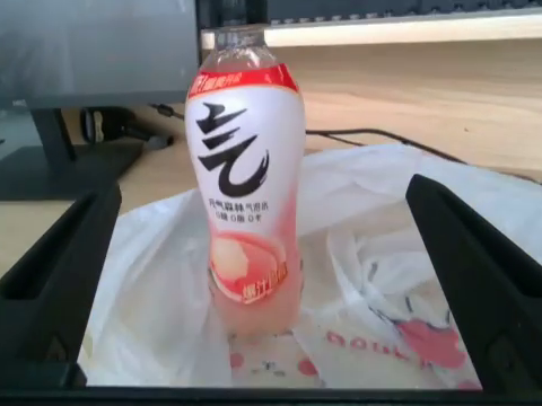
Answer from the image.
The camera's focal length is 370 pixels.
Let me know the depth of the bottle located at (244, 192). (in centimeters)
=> Approx. 19.7 centimeters
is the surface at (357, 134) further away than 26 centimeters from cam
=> Yes
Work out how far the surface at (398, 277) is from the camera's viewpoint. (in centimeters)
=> Approx. 26.2 centimeters
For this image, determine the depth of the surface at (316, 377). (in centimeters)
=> Approx. 22.3 centimeters
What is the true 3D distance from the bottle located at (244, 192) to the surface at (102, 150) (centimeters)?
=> Approx. 45.2 centimeters
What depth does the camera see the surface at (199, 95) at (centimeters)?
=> Approx. 18.3 centimeters
